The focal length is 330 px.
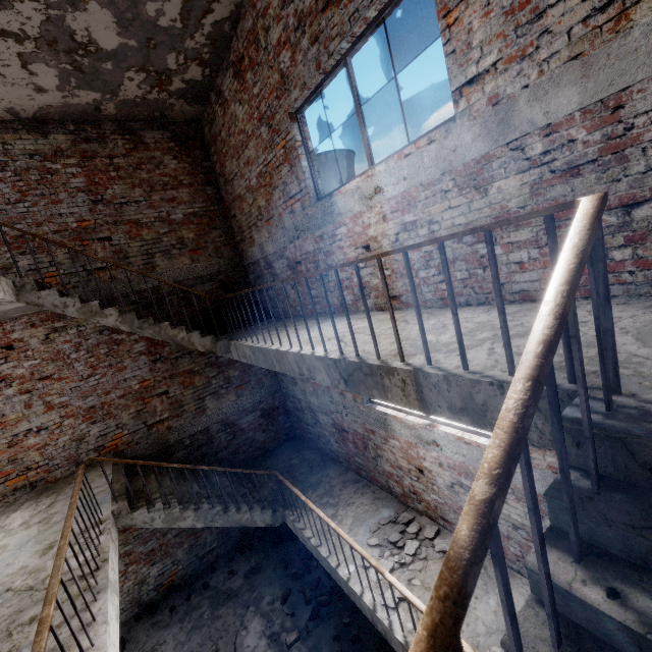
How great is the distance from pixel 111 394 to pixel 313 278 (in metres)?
4.95

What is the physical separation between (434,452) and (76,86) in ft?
27.6

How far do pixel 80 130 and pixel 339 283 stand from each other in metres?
7.29

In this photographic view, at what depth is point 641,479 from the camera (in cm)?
113

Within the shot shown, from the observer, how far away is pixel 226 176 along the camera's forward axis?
7.50m

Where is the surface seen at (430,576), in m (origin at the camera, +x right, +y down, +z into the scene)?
(1.40, 3.36, 4.38)

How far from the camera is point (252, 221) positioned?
23.5 ft

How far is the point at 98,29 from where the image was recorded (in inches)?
184

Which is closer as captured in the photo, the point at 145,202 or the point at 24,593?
the point at 24,593

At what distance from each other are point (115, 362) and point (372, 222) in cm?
606

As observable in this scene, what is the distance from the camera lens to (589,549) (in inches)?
44.1

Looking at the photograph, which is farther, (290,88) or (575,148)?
(290,88)

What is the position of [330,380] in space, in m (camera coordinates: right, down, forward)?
(0.04, 0.53, 3.15)

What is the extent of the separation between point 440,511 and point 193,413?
18.6ft

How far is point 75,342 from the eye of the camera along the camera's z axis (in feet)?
21.4

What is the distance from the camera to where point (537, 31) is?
236cm

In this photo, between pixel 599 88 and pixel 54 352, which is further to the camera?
pixel 54 352

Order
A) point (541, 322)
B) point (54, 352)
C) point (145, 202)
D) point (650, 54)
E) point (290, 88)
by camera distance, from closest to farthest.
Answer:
point (541, 322)
point (650, 54)
point (290, 88)
point (54, 352)
point (145, 202)

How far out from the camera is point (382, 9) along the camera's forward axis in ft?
11.0

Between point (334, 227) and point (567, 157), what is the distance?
300cm

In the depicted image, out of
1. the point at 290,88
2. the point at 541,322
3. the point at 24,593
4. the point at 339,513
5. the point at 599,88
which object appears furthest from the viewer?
the point at 339,513

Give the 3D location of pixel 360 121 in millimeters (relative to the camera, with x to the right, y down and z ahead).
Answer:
(424, -2538, 4051)

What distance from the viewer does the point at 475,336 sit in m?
2.49
